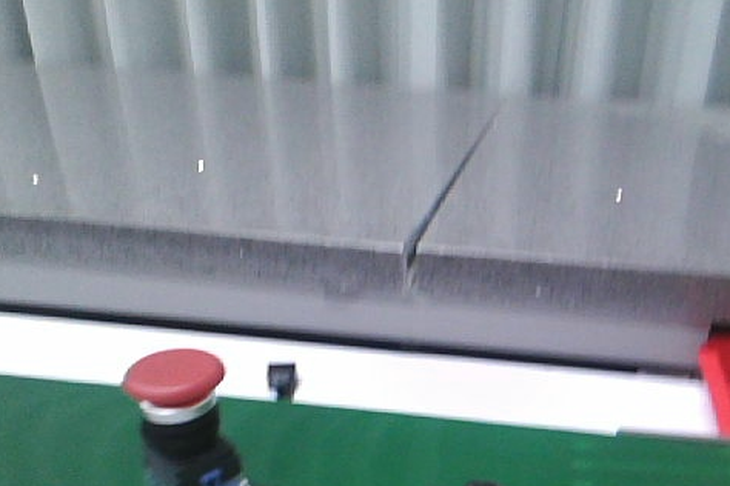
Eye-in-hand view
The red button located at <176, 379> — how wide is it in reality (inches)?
I'd estimate 1.4 in.
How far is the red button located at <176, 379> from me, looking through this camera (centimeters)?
29.7 cm, roughly.
